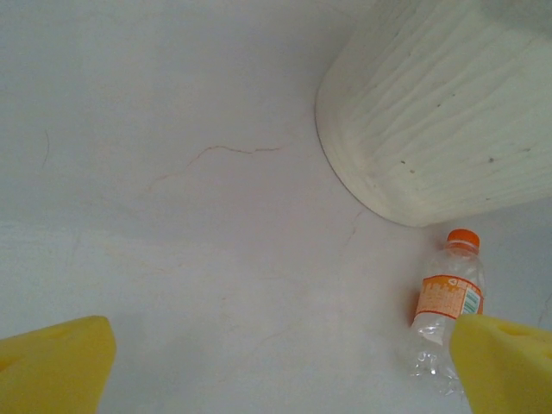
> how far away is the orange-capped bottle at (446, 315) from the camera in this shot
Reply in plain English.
The distance between the lens and the orange-capped bottle at (446, 315) is 28.0 cm.
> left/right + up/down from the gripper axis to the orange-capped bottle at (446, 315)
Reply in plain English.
Aligning the claw with the orange-capped bottle at (446, 315) in the gripper's own frame takes 13.9 cm right and 13.1 cm down.
